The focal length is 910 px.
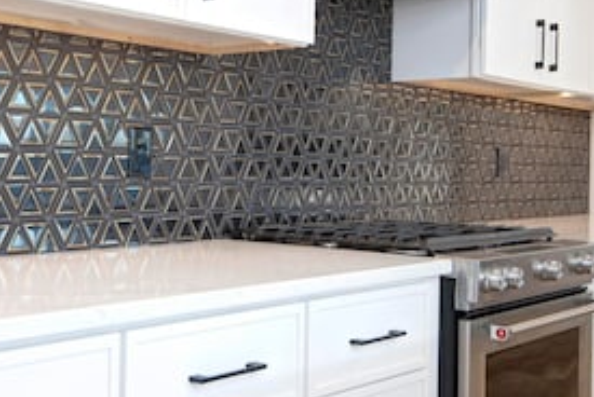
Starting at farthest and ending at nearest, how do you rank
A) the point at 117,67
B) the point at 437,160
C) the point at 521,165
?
1. the point at 521,165
2. the point at 437,160
3. the point at 117,67

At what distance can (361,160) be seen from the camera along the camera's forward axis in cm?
297

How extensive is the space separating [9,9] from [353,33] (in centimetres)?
147

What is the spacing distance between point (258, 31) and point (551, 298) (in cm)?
109

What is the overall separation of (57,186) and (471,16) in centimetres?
161

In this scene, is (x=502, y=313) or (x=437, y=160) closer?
(x=502, y=313)

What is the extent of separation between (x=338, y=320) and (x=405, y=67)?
1.48 m

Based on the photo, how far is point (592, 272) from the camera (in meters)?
2.66

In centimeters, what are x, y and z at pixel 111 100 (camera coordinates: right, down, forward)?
(-43, -23, 209)

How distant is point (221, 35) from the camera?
6.65ft

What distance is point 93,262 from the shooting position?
5.98ft

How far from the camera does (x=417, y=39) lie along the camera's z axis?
3077mm

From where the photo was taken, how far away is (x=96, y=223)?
2.05m

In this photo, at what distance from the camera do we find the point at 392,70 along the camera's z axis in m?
3.13

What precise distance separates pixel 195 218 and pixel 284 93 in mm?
508

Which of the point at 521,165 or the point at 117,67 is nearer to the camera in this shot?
the point at 117,67

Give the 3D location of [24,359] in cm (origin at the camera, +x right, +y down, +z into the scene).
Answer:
(-37, 22, 120)

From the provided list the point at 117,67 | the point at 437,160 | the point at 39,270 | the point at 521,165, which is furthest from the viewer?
the point at 521,165

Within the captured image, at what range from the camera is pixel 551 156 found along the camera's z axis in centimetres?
431

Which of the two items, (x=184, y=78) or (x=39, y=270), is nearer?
(x=39, y=270)

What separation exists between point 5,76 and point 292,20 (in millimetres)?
669

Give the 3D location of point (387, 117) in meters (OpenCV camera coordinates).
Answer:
(0.30, -0.27, 3.10)

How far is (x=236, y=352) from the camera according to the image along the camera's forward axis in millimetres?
1573
